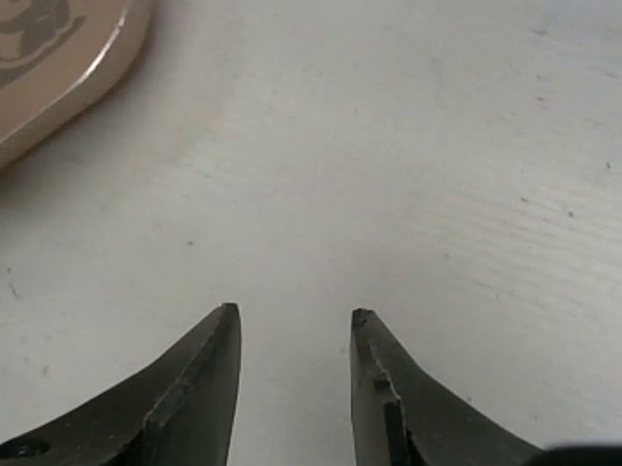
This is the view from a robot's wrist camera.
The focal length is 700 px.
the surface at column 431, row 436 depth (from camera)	80 millimeters
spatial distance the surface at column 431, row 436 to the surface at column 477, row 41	166 millimeters
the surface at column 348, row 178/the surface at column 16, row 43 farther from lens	the surface at column 16, row 43
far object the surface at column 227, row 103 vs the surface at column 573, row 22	the surface at column 227, row 103
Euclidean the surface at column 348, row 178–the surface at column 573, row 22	83 millimeters
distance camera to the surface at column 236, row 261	232 millimeters
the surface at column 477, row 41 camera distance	218 millimeters
